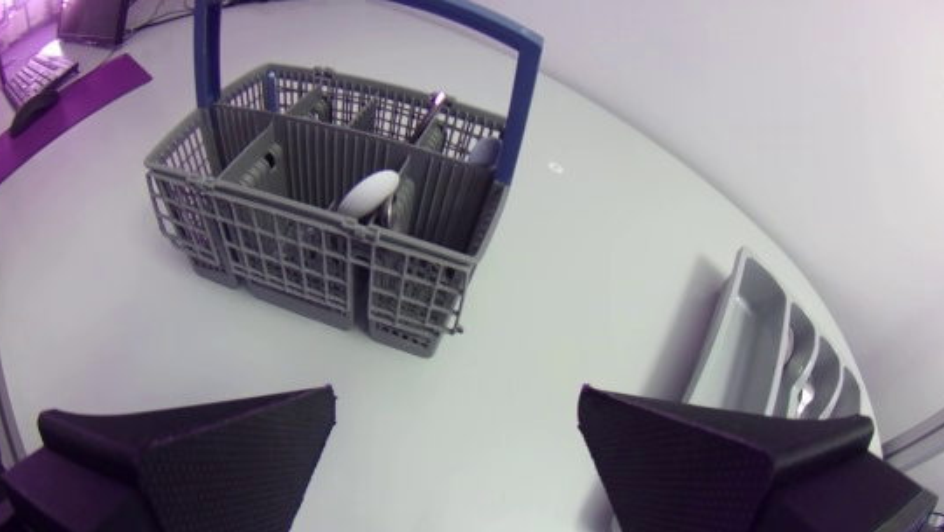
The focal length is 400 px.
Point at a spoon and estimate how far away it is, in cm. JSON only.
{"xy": [373, 189], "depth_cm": 18.6}
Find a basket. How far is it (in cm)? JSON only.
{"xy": [329, 193], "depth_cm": 27.2}
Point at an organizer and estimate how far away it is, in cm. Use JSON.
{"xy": [775, 342], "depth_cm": 31.9}
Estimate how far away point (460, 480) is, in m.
0.238
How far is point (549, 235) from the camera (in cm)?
38.5
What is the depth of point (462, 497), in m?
0.232
